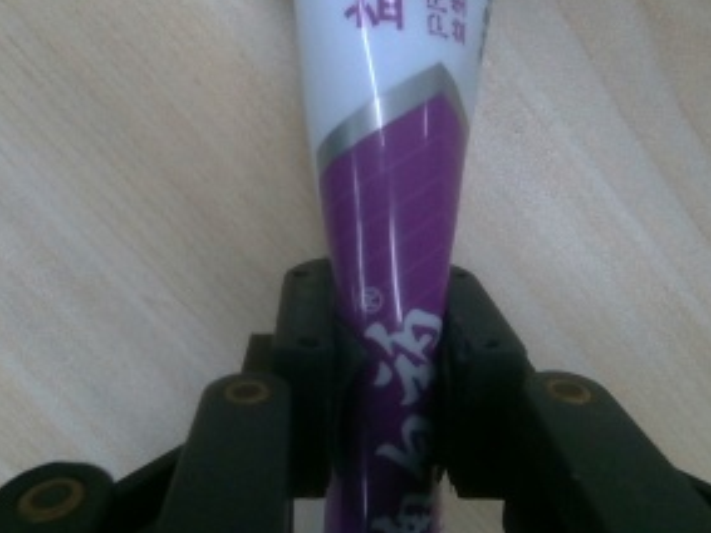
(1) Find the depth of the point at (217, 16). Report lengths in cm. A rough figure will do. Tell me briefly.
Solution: Estimated at 10 cm.
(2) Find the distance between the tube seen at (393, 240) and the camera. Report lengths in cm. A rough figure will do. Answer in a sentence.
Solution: Its depth is about 8 cm.
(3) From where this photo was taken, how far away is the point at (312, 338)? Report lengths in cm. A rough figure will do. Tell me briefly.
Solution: 7 cm or so.
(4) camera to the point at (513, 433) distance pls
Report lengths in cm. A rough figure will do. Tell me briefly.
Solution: Looks like 7 cm.
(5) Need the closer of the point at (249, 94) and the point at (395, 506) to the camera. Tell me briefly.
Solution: The point at (395, 506).
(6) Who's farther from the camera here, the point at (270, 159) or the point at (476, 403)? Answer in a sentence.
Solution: It's the point at (270, 159).
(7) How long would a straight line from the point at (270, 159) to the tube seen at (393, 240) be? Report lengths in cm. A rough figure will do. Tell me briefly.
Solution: Roughly 4 cm.
